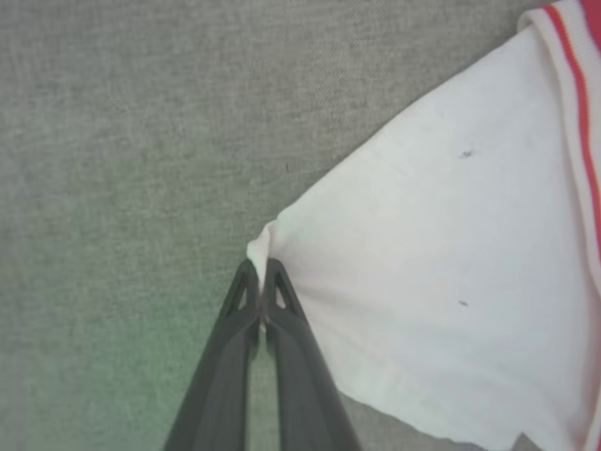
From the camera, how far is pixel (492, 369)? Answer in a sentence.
The z-distance from the camera to pixel (492, 369) is 114 mm.
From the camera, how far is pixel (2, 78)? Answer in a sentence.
The z-distance from the camera to pixel (2, 78) is 82 mm.
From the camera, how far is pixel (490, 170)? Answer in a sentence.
The z-distance from the camera to pixel (490, 170) is 103 mm.
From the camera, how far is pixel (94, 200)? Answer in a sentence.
The z-distance from the camera to pixel (94, 200) is 90 mm.
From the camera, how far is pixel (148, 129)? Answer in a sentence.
The z-distance from the camera to pixel (148, 129) is 89 mm.
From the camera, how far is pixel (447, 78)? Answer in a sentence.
The z-distance from the camera to pixel (447, 78) is 97 mm.
